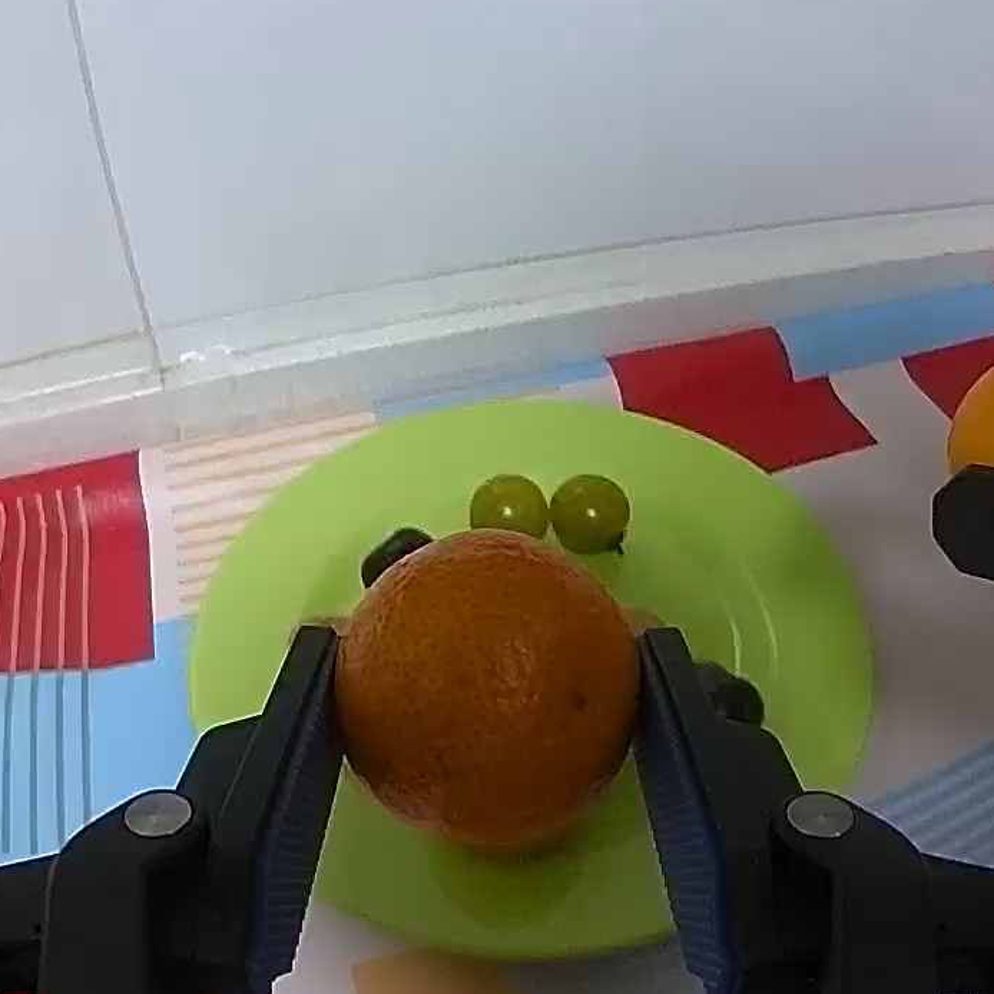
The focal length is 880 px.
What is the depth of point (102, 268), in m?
0.315
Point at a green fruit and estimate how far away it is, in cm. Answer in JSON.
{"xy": [587, 504], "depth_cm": 30.3}
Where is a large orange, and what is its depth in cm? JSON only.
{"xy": [484, 659], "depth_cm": 9.4}
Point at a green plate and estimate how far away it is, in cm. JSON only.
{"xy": [724, 550], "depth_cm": 30.3}
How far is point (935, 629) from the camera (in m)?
0.282
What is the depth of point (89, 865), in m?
0.066
